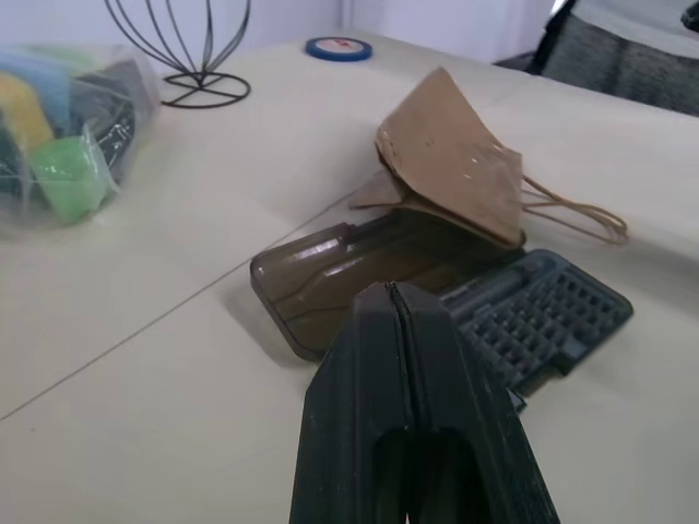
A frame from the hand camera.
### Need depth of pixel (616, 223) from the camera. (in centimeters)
The camera is 38.0 cm from pixel (616, 223).

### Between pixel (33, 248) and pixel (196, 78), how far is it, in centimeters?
My estimate is 36.4 cm.

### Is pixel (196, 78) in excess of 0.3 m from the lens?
yes

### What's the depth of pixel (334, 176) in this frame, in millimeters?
Estimated at 418 mm.

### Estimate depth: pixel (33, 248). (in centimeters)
I'd say 31.5 cm.

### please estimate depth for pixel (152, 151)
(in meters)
About 0.435 m.

